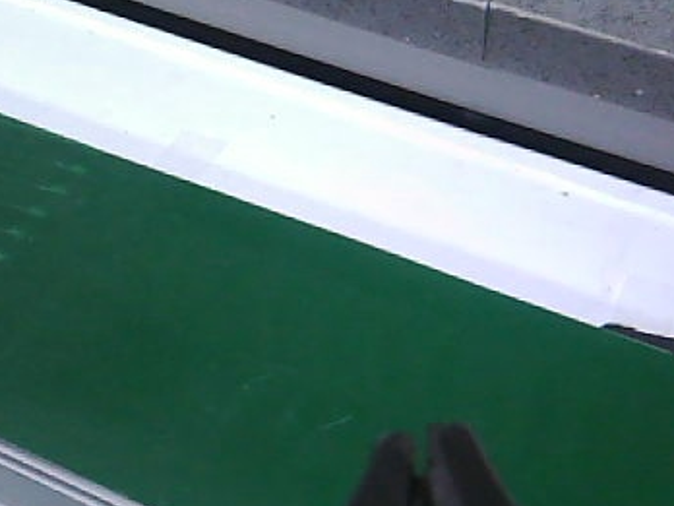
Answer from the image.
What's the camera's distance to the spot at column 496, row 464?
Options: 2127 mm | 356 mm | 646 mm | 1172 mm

356 mm

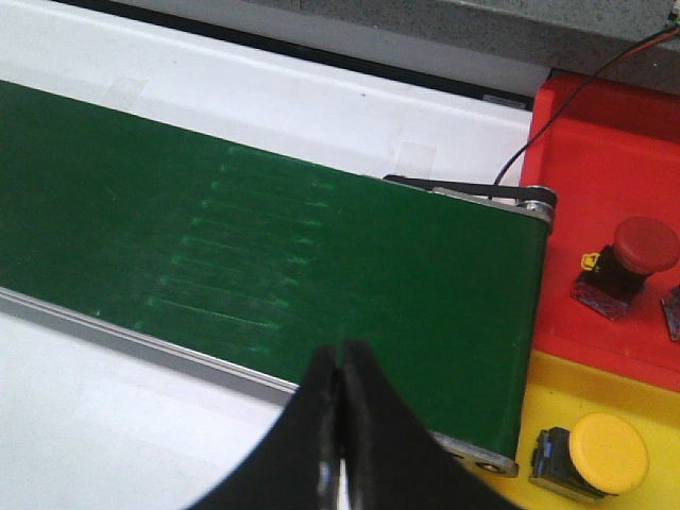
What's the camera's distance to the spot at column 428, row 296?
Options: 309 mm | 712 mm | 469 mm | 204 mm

309 mm

